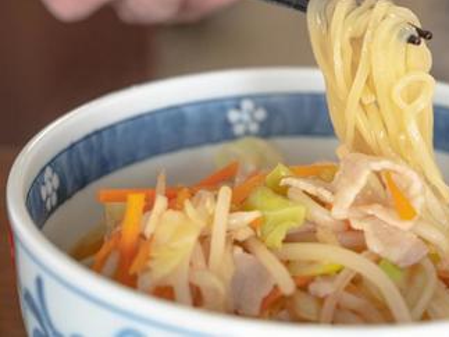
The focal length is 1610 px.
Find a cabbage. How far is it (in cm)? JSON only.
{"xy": [171, 243], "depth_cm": 44.6}
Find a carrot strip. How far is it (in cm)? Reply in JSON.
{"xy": [171, 191], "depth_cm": 48.6}
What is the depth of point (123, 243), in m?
0.452
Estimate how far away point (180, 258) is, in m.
0.442
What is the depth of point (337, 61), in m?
0.503
